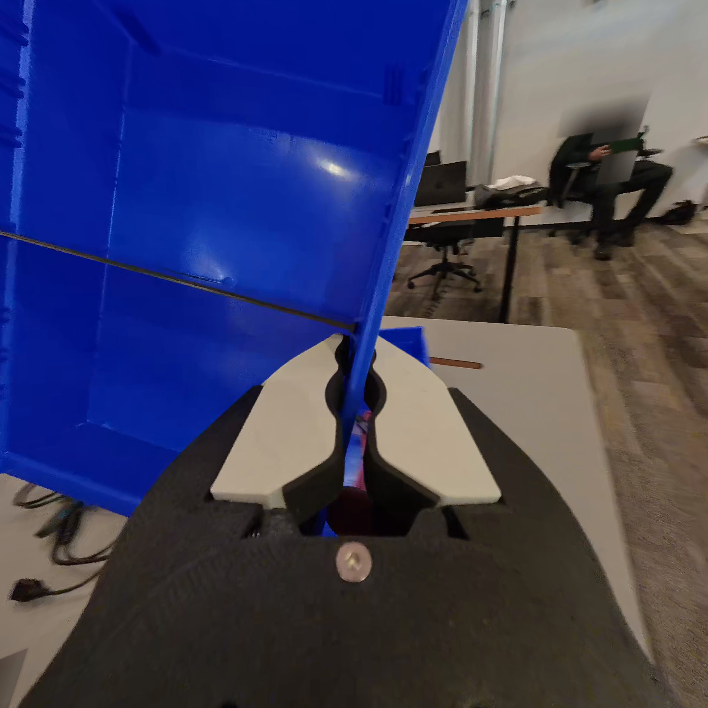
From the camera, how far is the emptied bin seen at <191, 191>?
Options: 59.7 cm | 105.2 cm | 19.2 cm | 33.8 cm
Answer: 19.2 cm
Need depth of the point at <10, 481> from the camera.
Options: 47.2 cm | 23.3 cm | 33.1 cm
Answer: 47.2 cm
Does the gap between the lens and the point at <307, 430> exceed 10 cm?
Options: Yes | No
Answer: No
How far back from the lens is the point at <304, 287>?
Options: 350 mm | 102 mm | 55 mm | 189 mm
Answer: 189 mm
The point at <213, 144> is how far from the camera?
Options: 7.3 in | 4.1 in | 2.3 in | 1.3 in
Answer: 7.3 in
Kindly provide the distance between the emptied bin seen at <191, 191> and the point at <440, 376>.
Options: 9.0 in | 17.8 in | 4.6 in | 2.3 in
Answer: 17.8 in
